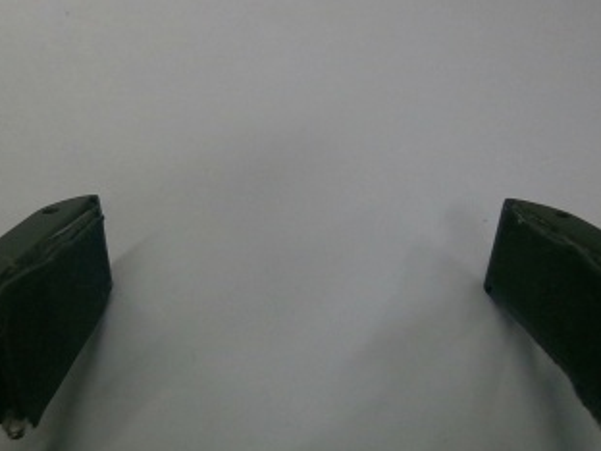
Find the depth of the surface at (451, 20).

16.3 cm

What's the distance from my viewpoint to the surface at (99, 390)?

8.1 cm

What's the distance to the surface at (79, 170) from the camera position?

11.3 cm

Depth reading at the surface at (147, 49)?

14.4 cm

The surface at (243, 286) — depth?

9.8 cm

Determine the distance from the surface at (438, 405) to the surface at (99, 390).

7.0 cm

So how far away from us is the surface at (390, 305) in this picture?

9.9 cm

